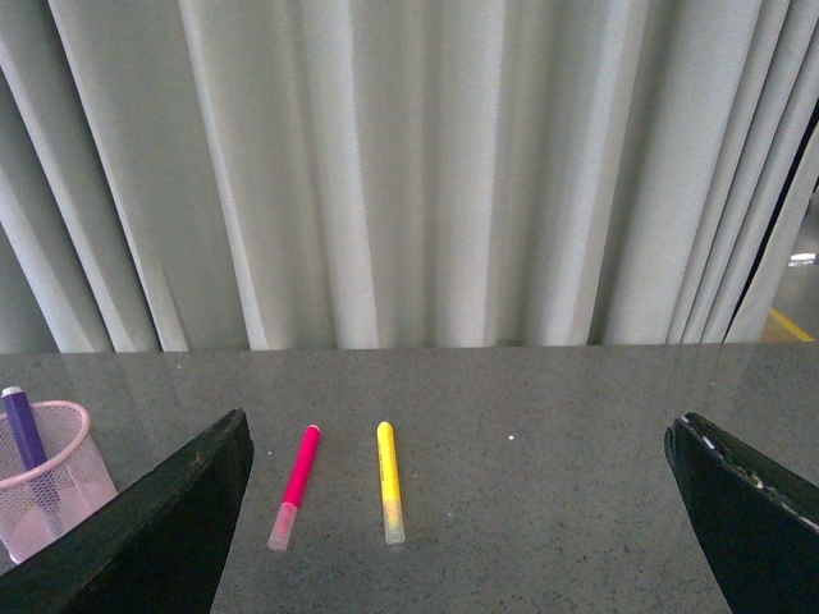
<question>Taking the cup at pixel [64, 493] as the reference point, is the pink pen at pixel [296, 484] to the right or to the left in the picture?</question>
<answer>right</answer>
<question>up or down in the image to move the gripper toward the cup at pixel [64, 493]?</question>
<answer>down</answer>
